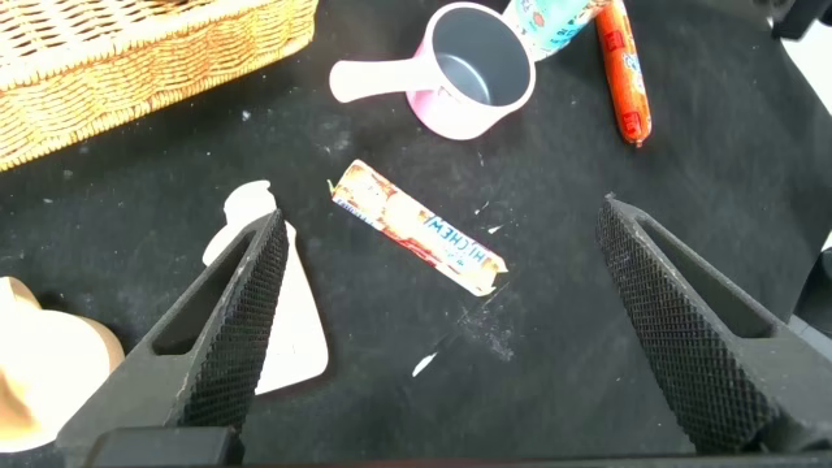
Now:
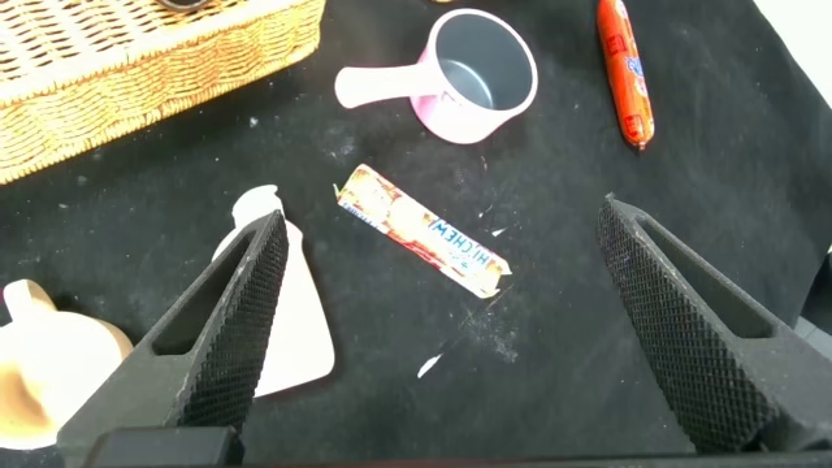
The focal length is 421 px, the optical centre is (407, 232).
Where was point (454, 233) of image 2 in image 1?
[450, 230]
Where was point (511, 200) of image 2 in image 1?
[508, 197]
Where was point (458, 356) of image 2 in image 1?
[453, 355]
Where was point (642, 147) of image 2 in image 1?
[639, 145]
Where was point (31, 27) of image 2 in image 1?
[14, 15]
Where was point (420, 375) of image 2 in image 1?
[415, 373]
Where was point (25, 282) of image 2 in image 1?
[7, 280]
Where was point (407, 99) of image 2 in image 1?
[403, 94]
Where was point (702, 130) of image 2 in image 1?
[699, 128]
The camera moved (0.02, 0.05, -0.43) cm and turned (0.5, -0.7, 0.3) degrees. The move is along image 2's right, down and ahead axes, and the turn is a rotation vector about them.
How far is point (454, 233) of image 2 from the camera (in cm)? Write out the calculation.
In image 1: (450, 230)
Lens distortion: small
With the camera's turn undone = (450, 230) rotated by (-0.5, 0.7, -0.3) degrees = (455, 233)
Parallax in x = 455 - 454 = 1 px, too small to triangulate
Depth by eye: about 28.9 cm
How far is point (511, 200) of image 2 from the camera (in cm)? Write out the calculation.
In image 1: (508, 197)
Lens distortion: small
With the camera's turn undone = (508, 197) rotated by (-0.5, 0.7, -0.3) degrees = (513, 200)
Parallax in x = 513 - 511 = 2 px, too small to triangulate
Depth by eye: about 34.1 cm
